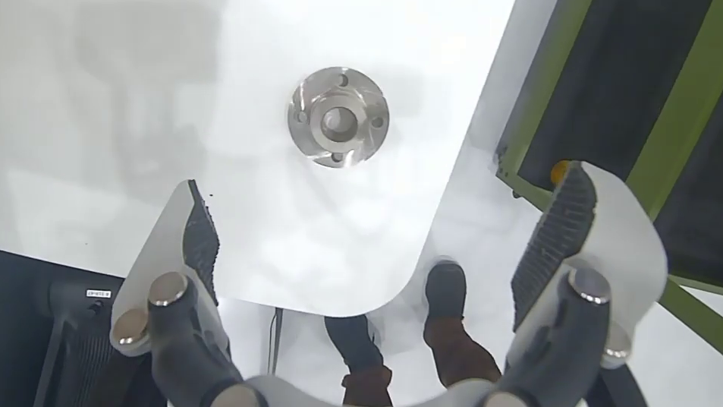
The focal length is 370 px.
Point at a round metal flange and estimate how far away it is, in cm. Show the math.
Pixel: (337, 111)
Edges: (322, 70), (354, 165)
Size in pixels = √((354 - 322)² + (165 - 70)²) = 100 px
Real size ≈ 5.6 cm
Distance = focal length · real size / size in pixels = 370 · 5.6 / 100 = 20.7 cm
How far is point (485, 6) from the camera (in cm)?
20.0
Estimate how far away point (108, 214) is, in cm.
21.7
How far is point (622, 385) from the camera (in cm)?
7.6
